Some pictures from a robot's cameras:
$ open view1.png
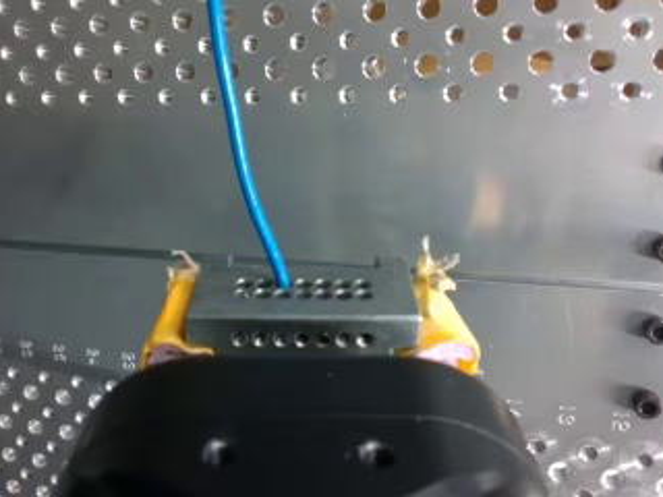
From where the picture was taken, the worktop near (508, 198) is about 241 millimetres away.
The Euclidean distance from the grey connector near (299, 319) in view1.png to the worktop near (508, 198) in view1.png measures 153 millimetres.
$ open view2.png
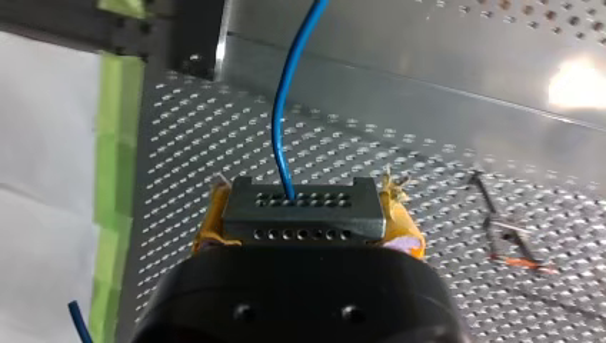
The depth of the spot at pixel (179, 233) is 529 millimetres.
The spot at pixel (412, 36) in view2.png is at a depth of 398 millimetres.
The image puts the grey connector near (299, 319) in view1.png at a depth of 110 millimetres.
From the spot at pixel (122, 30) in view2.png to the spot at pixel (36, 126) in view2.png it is 173 millimetres.
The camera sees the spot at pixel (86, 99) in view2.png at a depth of 495 millimetres.
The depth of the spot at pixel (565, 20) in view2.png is 369 millimetres.
